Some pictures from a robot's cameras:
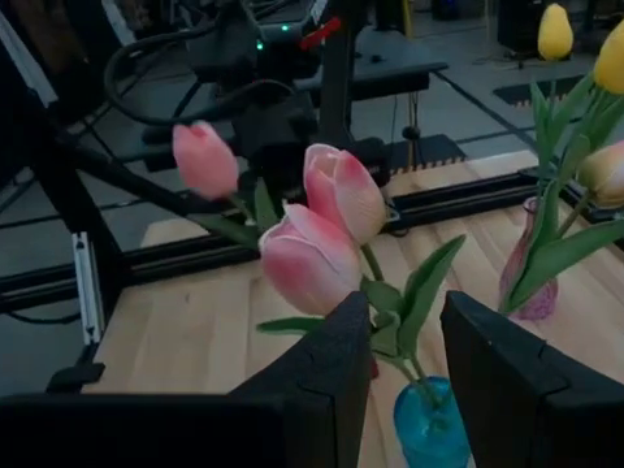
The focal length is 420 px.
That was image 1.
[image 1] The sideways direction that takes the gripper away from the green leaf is right.
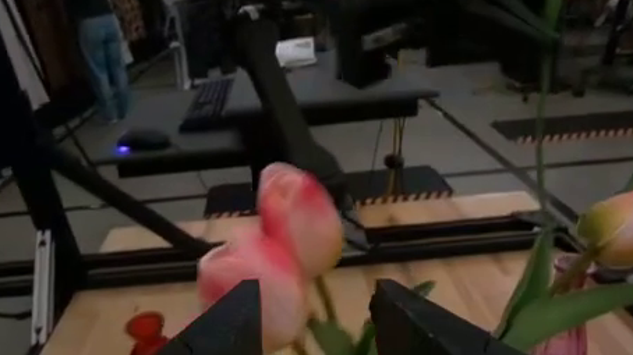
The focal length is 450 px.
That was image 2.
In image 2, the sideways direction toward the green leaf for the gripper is right.
